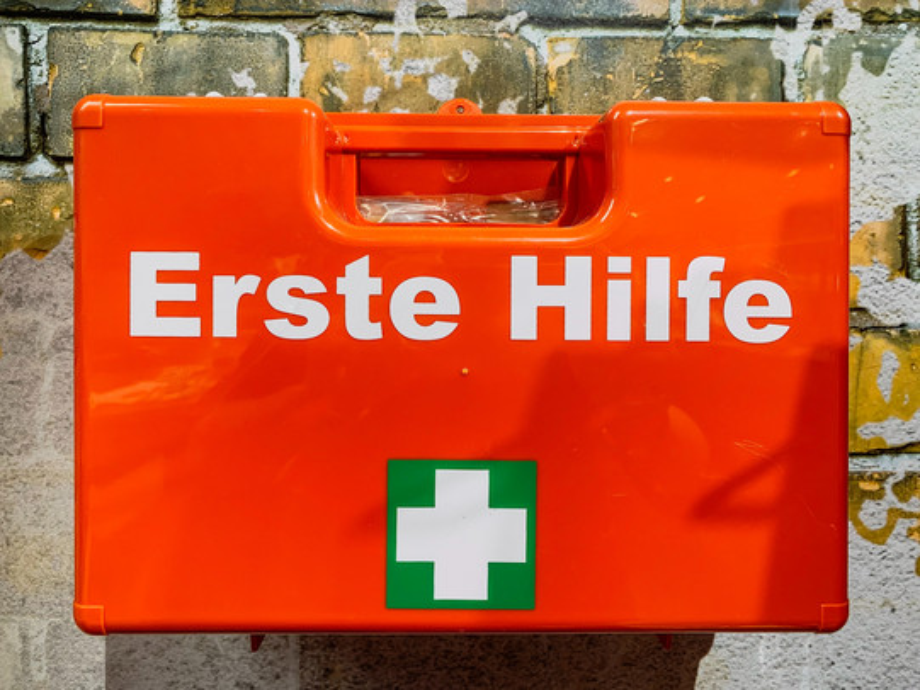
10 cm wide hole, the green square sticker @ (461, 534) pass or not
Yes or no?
Yes
